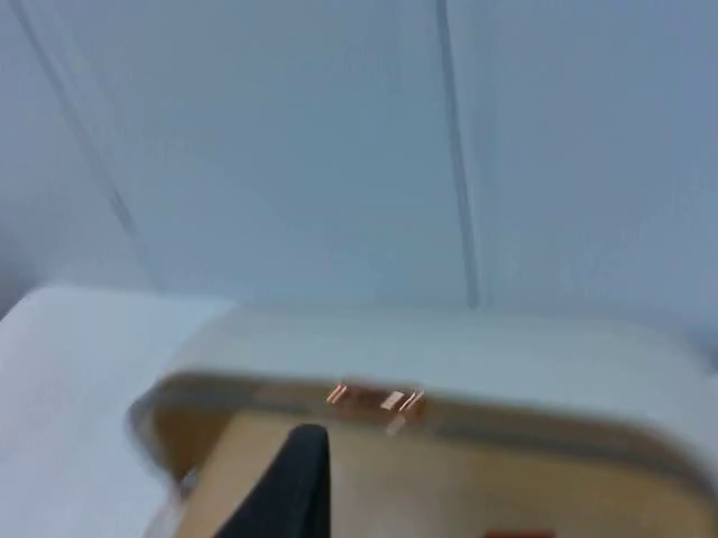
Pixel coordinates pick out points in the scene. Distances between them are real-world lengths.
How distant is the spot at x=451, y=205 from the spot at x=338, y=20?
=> 0.183 m.
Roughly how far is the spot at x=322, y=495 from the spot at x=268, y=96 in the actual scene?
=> 0.547 m.
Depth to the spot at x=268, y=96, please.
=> 0.602 m.
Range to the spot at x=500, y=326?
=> 0.681 m.
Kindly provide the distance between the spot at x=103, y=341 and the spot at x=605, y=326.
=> 0.585 m.
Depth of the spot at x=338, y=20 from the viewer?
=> 0.532 m.
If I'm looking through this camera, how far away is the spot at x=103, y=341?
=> 0.852 m.
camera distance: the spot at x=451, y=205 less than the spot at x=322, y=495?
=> No.
